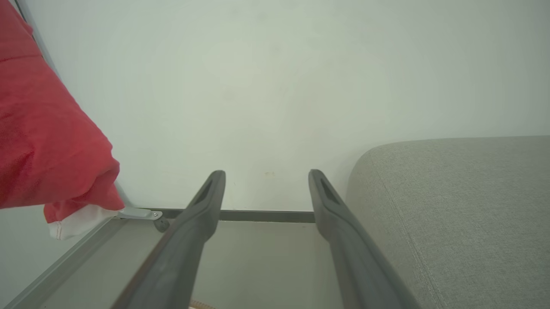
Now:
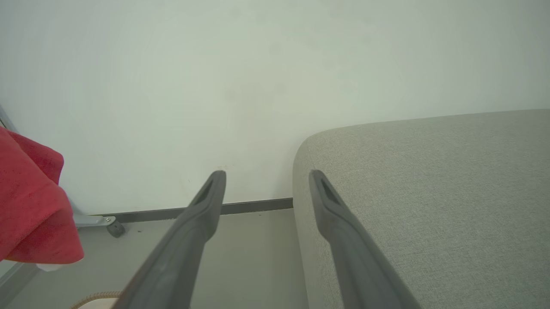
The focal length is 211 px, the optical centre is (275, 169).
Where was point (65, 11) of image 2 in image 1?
[136, 13]
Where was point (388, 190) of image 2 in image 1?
[492, 224]
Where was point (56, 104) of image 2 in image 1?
[120, 102]
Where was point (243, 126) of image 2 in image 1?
[296, 132]
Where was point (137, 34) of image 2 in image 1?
[201, 36]
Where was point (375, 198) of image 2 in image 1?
[475, 233]
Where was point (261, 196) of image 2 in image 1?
[306, 207]
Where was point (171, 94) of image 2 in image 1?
[228, 96]
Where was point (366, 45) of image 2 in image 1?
[448, 49]
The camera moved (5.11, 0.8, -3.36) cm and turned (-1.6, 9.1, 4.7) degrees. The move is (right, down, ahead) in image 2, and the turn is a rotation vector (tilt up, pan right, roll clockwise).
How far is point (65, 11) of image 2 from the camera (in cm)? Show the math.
In image 1: (136, 13)
Lens distortion: too large to triangulate
Depth by eye ≈ 45.9 cm
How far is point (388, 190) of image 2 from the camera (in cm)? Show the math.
In image 1: (492, 224)
Lens distortion: too large to triangulate
Depth by eye ≈ 30.3 cm
